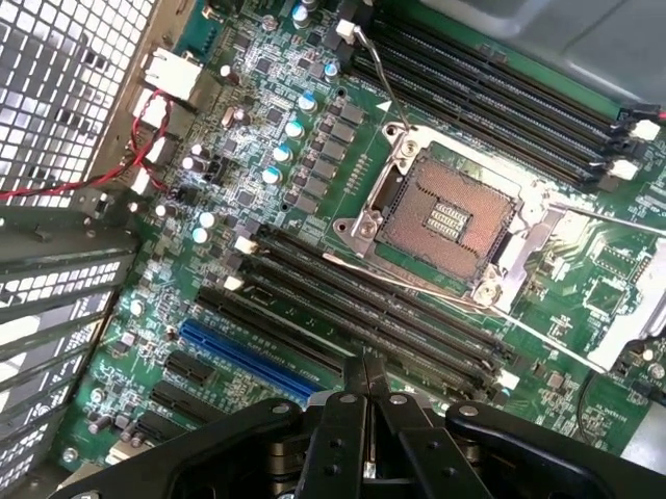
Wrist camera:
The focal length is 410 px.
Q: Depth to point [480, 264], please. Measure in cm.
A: About 21.2 cm.
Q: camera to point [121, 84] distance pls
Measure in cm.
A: That's 18.2 cm.
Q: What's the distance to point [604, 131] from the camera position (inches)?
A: That's 7.9 in.
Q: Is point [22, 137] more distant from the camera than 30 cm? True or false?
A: false
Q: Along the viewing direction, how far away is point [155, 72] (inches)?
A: 7.4 in.
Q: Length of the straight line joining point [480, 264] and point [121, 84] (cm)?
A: I'd say 19.2 cm.
